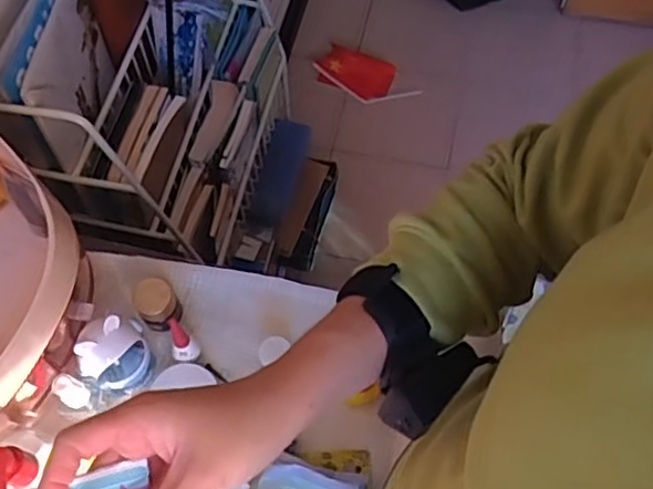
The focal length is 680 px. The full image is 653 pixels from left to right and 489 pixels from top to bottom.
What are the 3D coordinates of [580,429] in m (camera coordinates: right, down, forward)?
(0.100, 0.073, 0.277)

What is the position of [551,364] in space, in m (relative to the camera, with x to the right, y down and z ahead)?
(0.097, 0.052, 0.300)

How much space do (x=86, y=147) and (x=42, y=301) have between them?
0.314m

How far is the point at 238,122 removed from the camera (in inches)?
44.35

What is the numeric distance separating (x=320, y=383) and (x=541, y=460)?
13.3 cm

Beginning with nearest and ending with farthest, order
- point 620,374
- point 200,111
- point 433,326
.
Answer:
point 620,374 → point 433,326 → point 200,111

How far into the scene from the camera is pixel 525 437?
11.90 inches

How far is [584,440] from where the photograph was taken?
0.274 metres

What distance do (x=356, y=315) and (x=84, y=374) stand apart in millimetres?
336

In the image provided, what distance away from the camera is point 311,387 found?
383 millimetres

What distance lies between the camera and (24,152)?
0.877 m

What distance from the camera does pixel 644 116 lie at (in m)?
0.317

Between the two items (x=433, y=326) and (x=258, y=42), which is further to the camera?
(x=258, y=42)

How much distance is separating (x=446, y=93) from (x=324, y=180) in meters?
0.526

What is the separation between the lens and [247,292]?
734 millimetres

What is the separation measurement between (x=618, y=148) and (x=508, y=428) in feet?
0.474

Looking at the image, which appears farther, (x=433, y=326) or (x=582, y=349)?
(x=433, y=326)

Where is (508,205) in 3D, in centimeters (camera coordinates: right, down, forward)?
(11.5, -2.5, 43.9)

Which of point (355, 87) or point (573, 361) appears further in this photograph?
point (355, 87)

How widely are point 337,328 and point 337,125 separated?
4.580ft

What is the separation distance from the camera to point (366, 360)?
0.398 metres

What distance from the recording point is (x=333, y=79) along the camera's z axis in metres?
1.833

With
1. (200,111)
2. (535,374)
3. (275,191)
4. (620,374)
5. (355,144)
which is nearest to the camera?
(620,374)
